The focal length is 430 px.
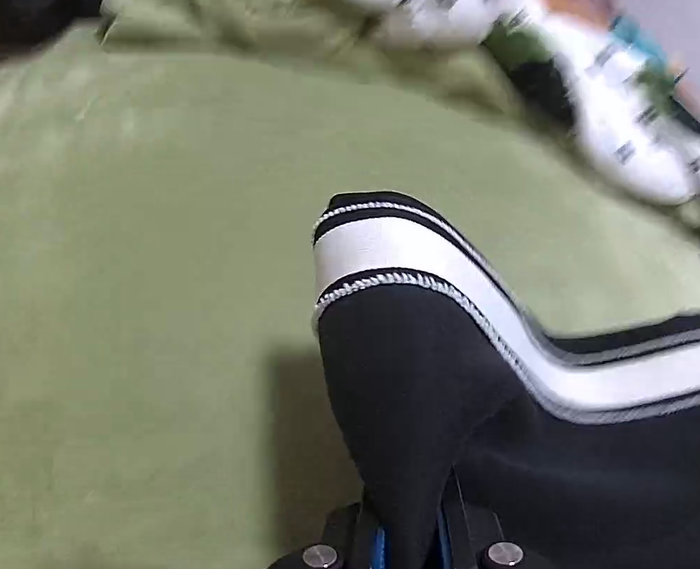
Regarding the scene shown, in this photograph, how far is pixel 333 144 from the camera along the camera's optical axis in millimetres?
428

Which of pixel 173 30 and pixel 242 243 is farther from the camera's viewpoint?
pixel 173 30

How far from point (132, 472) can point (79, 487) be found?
0.097 feet

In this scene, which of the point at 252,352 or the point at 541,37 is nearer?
the point at 252,352

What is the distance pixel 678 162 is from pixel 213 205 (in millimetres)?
757

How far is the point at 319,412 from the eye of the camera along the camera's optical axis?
22.1cm

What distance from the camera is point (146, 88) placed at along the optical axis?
43.4cm

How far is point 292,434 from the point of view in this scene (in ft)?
0.684

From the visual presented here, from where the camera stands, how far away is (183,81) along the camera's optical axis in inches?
18.14

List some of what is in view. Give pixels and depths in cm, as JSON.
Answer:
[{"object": "green plush blanket", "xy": [84, 264], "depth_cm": 24.7}, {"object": "white flower-print quilt", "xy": [612, 81], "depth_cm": 61.8}]

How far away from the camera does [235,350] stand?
0.235m

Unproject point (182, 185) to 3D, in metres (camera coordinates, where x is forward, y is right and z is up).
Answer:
(0.324, -0.134, 0.082)

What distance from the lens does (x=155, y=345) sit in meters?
0.223

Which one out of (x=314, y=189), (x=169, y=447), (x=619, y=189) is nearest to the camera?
(x=169, y=447)

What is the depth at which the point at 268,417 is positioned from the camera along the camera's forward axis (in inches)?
8.33

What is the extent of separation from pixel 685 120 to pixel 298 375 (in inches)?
32.37

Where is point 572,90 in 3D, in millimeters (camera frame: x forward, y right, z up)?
(588, 341, 331)

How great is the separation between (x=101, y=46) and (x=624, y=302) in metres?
0.797
